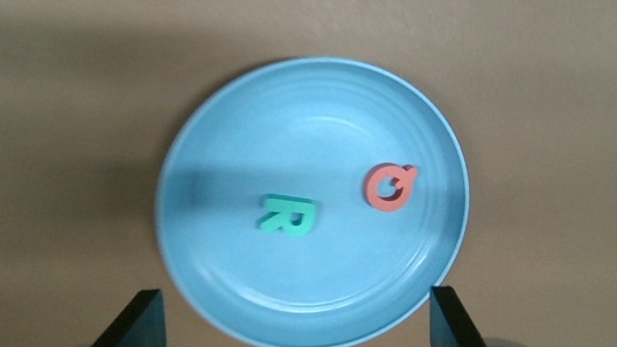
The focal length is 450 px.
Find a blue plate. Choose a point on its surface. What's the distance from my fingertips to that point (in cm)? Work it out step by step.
Where the fingertips would meet: pixel (298, 293), depth ≈ 16.4 cm
Blue plate: pixel (298, 127), depth ≈ 28.7 cm
Forward = object depth - fingertip depth = 28.7 - 16.4 = 12.3 cm
Right of the fingertips ≈ -0.8 cm
Down from the fingertips ≈ -6.1 cm
Straight-line distance = √(forward² + right² + down²) = √(12.3² + (-0.8)² + (-6.1)²) = 13.8 cm
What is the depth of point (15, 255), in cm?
28.1
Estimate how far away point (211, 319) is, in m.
0.286
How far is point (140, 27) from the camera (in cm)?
26.6
